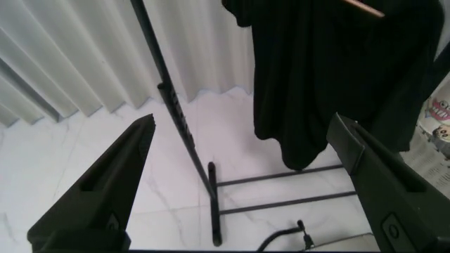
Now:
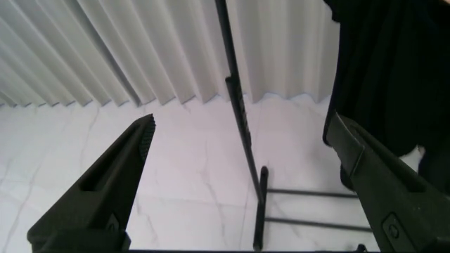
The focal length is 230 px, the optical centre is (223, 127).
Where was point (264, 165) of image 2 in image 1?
[210, 161]
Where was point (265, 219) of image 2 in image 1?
[220, 213]
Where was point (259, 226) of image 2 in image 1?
[215, 222]
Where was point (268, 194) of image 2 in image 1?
[219, 188]
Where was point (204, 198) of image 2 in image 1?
[155, 208]
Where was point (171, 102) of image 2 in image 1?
[98, 112]
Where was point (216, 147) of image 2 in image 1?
[159, 153]
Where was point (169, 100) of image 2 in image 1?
[95, 110]
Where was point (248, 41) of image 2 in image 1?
[173, 40]
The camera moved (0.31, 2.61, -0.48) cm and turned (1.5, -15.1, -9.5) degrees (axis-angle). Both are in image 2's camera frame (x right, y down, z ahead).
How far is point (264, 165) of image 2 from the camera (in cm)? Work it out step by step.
Match in image 1: (210, 161)
Lens distortion: small
Corrected for the turn = (210, 161) rotated by (-1.5, 15.1, 9.5) degrees = (265, 170)
Parallax in y = 170 − 165 = 5 px, too small to triangulate
Estimated depth ≈ 123.9 cm
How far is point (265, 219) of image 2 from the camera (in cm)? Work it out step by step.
Match in image 1: (220, 213)
Lens distortion: small
Corrected for the turn = (220, 213) rotated by (-1.5, 15.1, 9.5) degrees = (266, 225)
Parallax in y = 225 − 219 = 6 px, too small to triangulate
Estimated depth ≈ 104.1 cm
